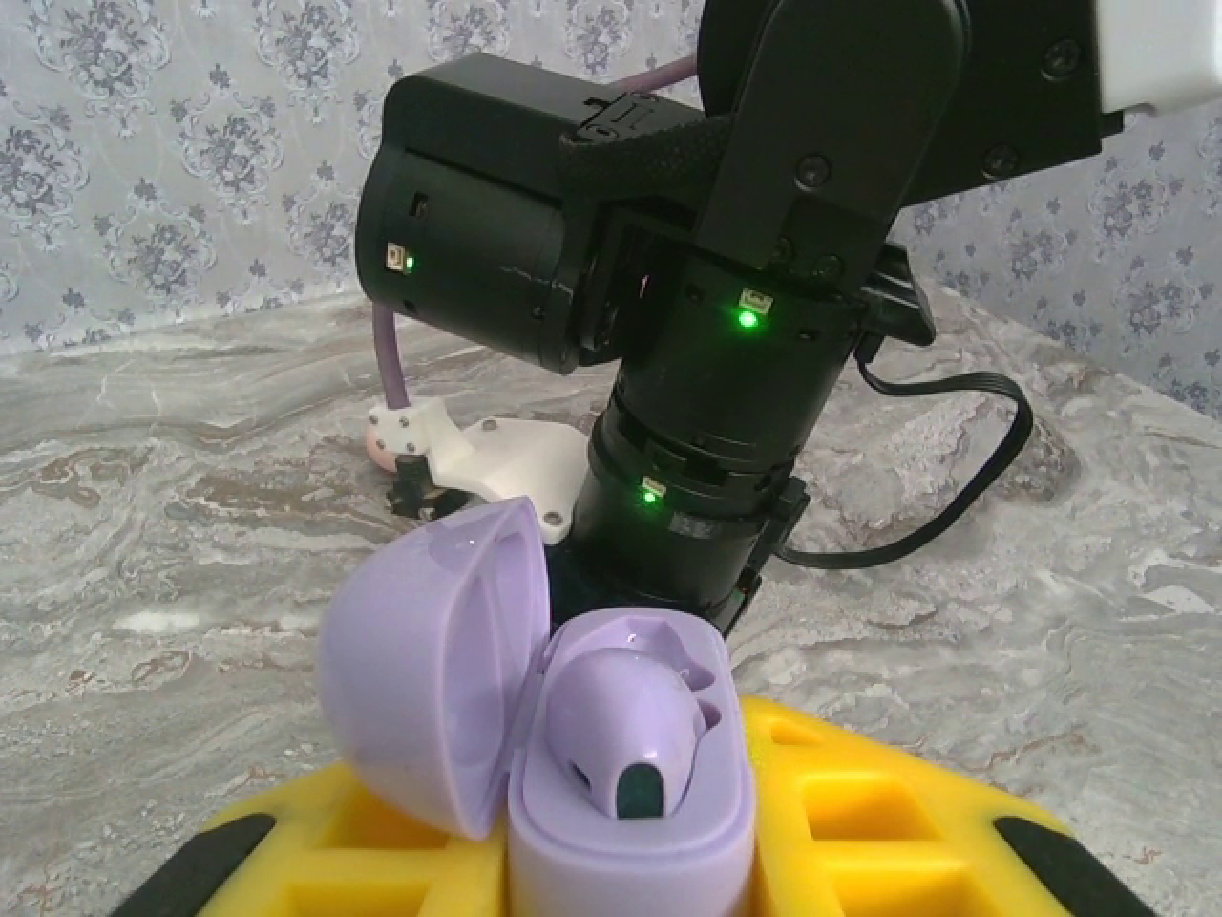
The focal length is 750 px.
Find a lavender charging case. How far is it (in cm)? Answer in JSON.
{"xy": [621, 870], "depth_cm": 5.1}
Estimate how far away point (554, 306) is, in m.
0.181
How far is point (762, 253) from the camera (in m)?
0.158
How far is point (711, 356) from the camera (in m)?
0.176
